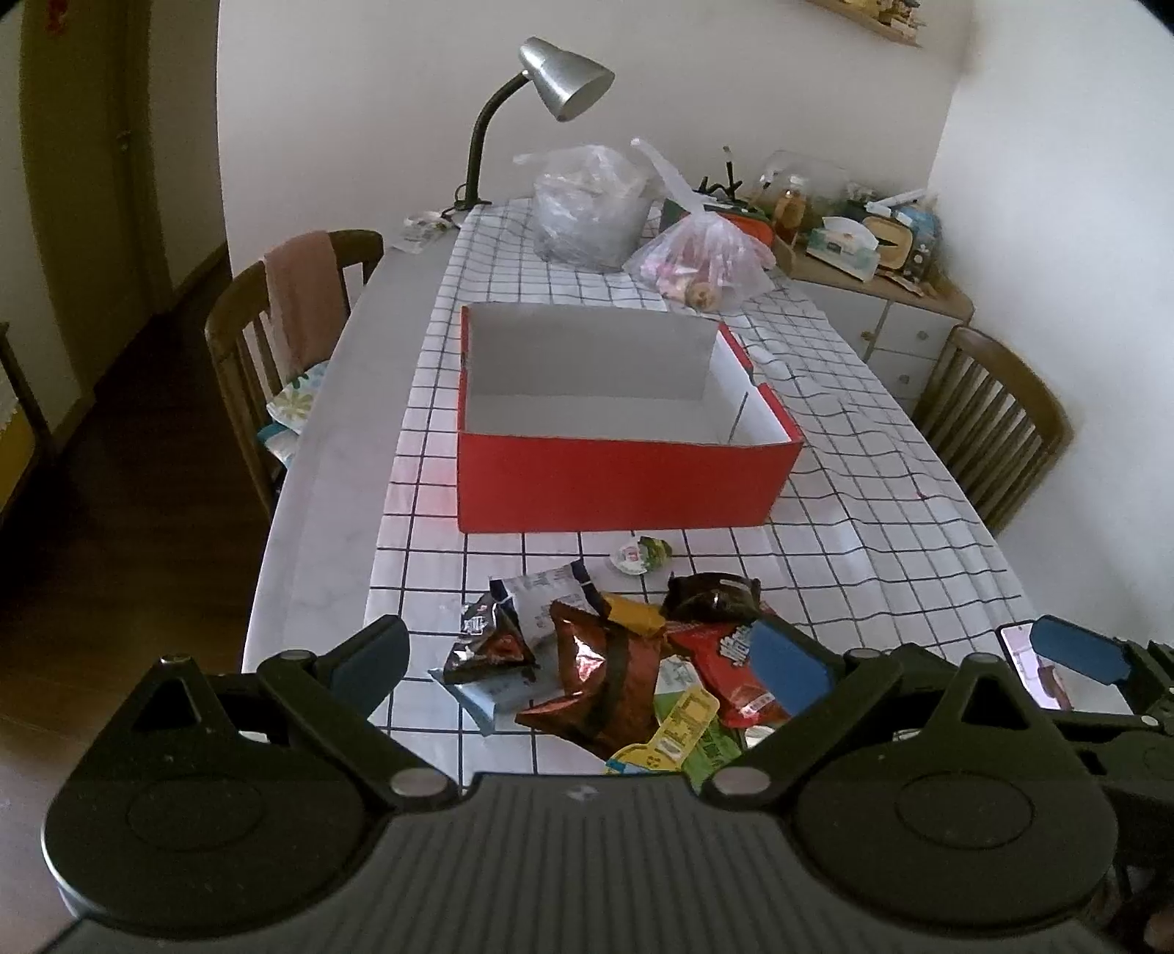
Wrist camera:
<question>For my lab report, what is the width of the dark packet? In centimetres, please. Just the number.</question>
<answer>3.9</answer>
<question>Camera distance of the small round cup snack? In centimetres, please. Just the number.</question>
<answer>43.9</answer>
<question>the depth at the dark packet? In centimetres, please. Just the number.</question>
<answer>39.3</answer>
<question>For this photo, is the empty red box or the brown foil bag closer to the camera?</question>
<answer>brown foil bag</answer>
